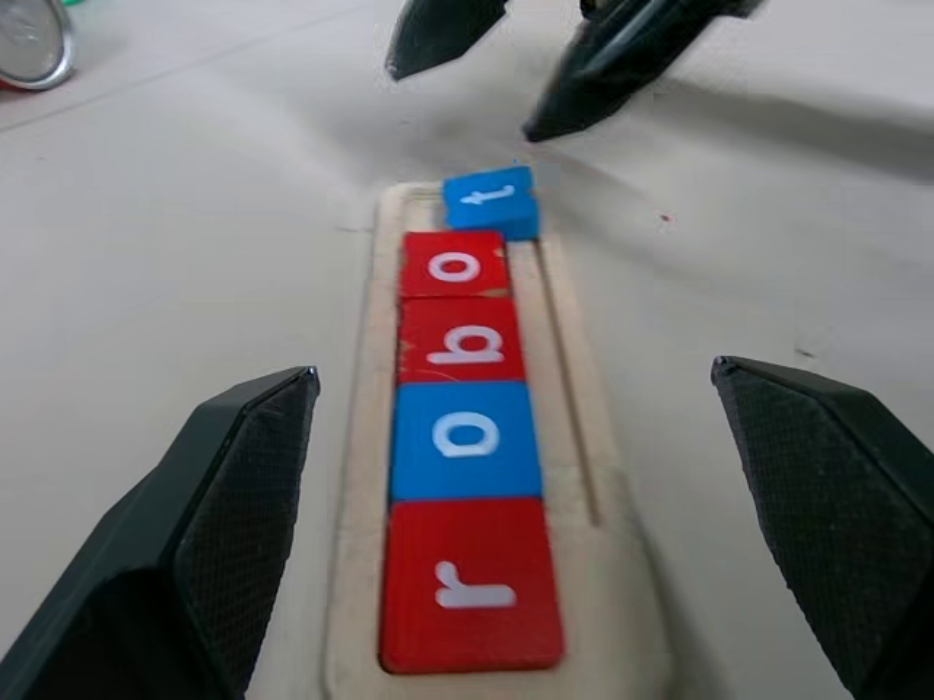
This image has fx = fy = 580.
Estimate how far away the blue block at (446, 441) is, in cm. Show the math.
Physical size ~ 3.2 cm
Edge pixels: (394, 443), (534, 438)
Size in the image = sqrt((534 - 394)**2 + (443 - 438)**2) = 140 px
Distance from the camera = focal length * physical size / size in the image = 580 * 3.2 / 140 = 13.3 cm
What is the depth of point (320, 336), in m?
0.170
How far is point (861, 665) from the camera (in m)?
0.065
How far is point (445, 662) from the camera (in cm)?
9.9
